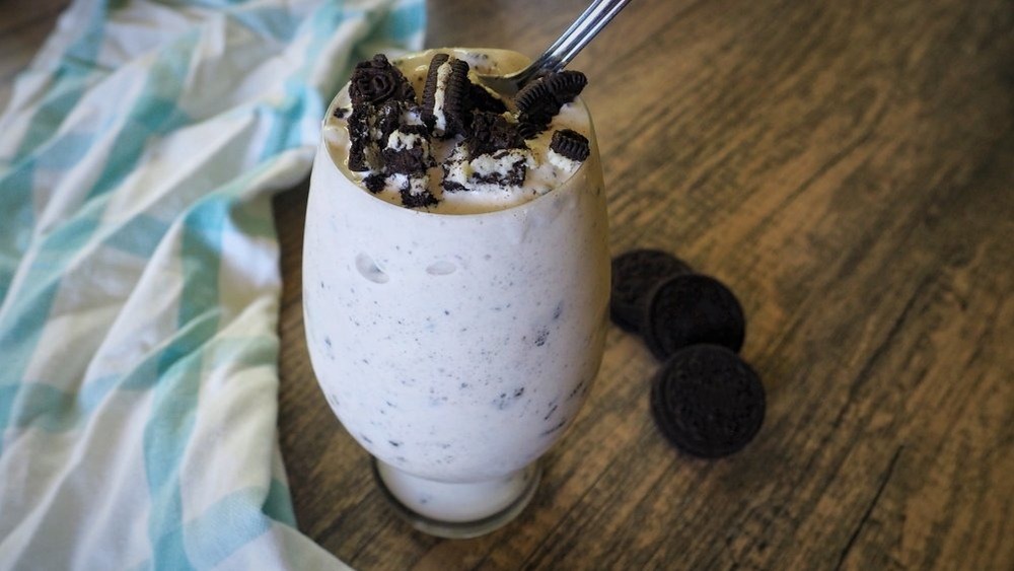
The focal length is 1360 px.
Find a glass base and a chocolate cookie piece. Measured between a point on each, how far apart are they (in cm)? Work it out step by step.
Glass base: pixel (457, 501), depth ~ 47.6 cm
Chocolate cookie piece: pixel (708, 401), depth ~ 49.9 cm
Gap across the image ~ 9.7 cm
Depth gap = 49.9 - 47.6 = 2.3 cm
Total distance = sqrt(gap across the image**2 + depth gap**2) = sqrt(9.7**2 + 2.3**2) = 10.0 cm
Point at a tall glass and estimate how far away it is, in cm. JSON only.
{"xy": [453, 334], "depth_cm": 38.6}
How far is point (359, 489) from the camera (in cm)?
48.8
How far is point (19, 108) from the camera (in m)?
0.630
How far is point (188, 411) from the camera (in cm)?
49.8
